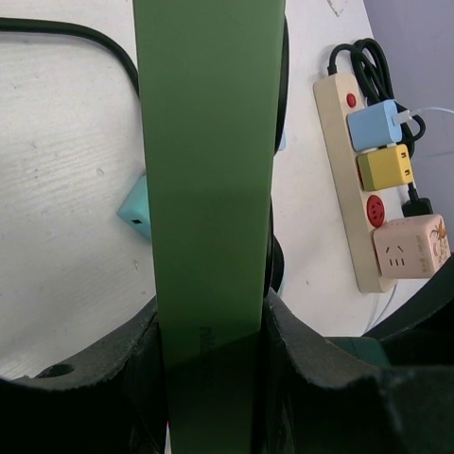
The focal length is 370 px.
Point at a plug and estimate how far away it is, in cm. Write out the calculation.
Position in the image: (411, 245)
Edge pixels: (376, 254), (447, 242)
Span in the image = sqrt((447 - 376)^2 + (254 - 242)^2) = 72 px
True span ≈ 7.3 cm
Distance = focal length * true span / span in the image = 370 * 7.3 / 72 = 37.5 cm
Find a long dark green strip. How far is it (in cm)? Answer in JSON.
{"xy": [208, 52], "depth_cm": 7.5}
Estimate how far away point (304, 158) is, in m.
0.384
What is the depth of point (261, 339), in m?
0.106
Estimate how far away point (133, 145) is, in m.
0.257
